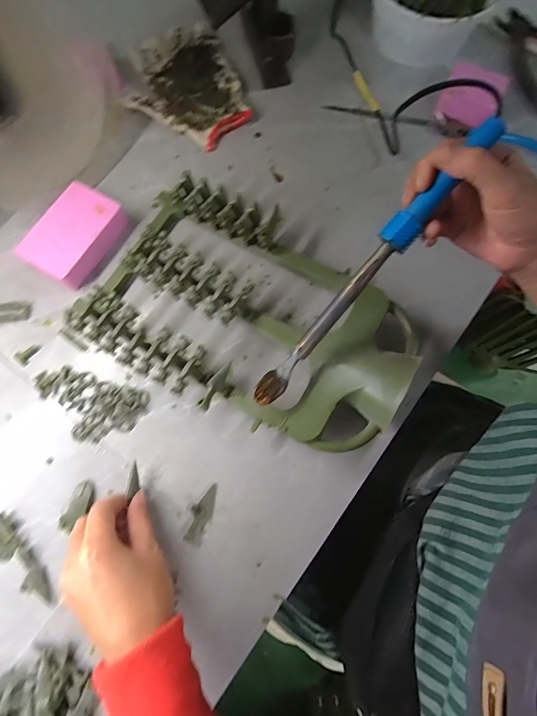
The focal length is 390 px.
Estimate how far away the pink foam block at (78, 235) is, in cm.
43.7
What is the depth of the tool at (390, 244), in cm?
31.8
